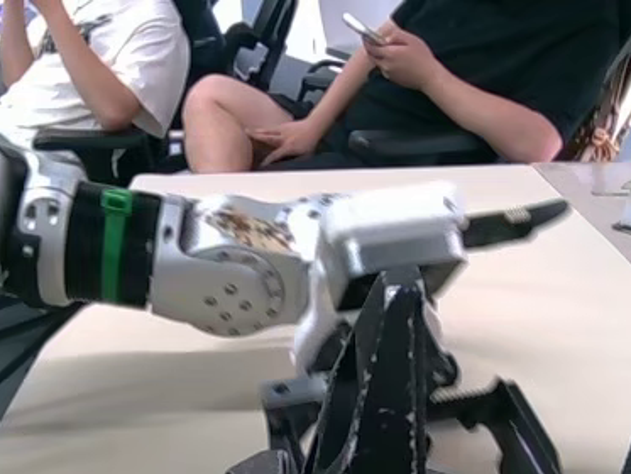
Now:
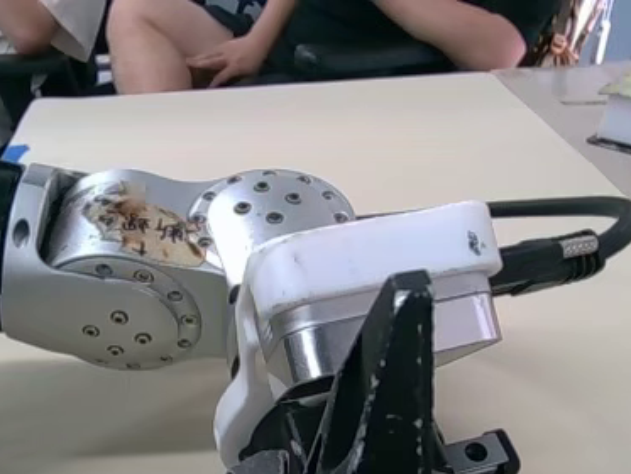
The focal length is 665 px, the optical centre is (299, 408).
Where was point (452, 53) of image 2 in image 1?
[495, 143]
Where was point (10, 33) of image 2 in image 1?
[99, 112]
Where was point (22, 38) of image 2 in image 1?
[109, 116]
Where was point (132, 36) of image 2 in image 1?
[204, 114]
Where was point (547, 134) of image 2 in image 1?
[576, 220]
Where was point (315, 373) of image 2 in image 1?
hidden
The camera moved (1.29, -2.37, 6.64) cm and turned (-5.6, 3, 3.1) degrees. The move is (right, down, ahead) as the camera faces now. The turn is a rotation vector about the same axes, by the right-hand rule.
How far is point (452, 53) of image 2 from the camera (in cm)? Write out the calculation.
In image 1: (495, 143)
Lens distortion: too large to triangulate
Depth ≈ 103.0 cm
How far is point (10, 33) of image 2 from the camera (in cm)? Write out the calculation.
In image 1: (99, 112)
Lens distortion: too large to triangulate
Depth ≈ 128.1 cm
